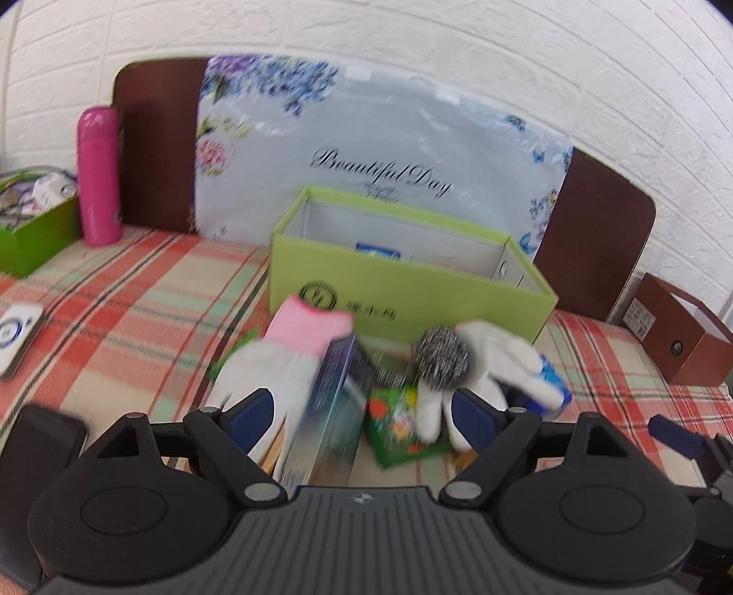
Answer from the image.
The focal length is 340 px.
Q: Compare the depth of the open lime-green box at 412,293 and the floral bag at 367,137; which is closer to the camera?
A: open lime-green box
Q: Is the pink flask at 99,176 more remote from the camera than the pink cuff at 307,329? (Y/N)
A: Y
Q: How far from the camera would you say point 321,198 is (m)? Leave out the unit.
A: 0.408
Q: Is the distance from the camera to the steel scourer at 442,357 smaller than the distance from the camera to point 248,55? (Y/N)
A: Y
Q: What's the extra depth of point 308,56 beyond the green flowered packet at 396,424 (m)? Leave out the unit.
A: 0.090
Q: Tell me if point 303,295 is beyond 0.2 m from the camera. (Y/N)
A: Y
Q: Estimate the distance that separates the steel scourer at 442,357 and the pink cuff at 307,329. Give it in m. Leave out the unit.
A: 0.110
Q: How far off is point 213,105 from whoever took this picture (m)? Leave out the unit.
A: 0.336
